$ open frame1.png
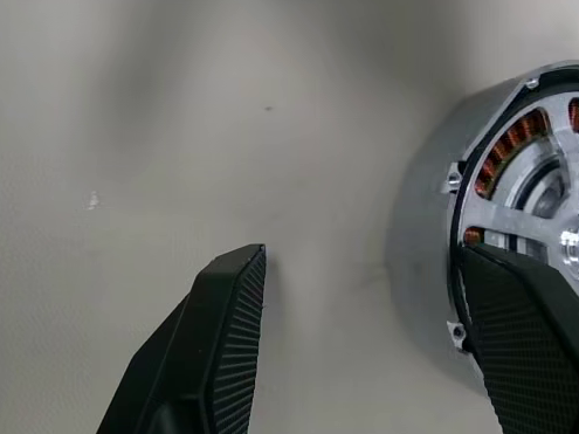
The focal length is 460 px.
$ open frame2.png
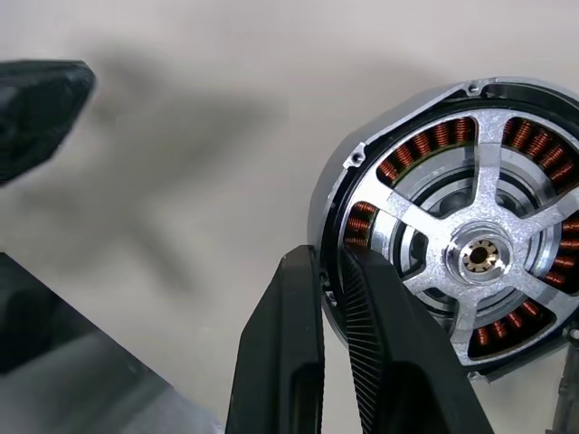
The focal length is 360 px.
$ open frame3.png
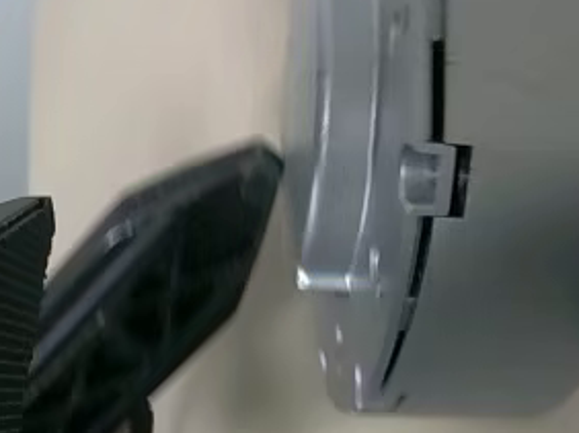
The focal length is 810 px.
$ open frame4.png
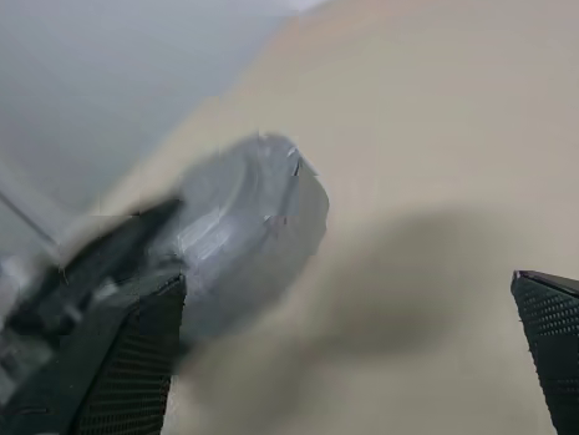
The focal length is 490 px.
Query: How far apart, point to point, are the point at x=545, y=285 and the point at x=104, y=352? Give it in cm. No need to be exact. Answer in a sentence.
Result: The real-world distance between the point at x=545, y=285 and the point at x=104, y=352 is approximately 7cm.
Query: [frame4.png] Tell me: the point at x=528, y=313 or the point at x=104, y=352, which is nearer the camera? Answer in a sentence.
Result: Comparing the point at x=528, y=313 with the point at x=104, y=352, the nearer to the camera is the point at x=104, y=352.
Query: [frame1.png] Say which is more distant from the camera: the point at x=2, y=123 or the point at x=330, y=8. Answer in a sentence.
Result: Comparing the point at x=330, y=8 and the point at x=2, y=123, the more distant object is the point at x=330, y=8.
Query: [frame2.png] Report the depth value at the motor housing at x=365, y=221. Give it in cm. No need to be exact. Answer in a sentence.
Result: The motor housing at x=365, y=221 sits 10cm from the camera.
